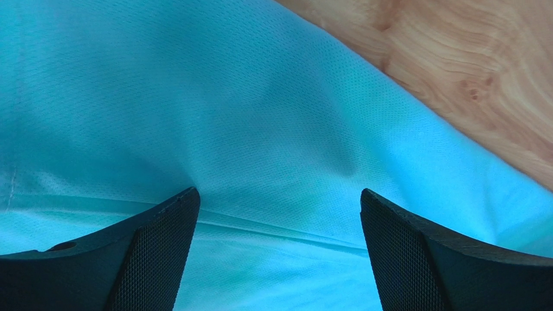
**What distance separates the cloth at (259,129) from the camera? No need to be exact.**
14 cm

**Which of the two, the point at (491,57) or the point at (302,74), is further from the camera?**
The point at (491,57)

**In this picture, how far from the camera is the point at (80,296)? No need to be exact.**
6 cm

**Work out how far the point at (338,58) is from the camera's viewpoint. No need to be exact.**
13 cm

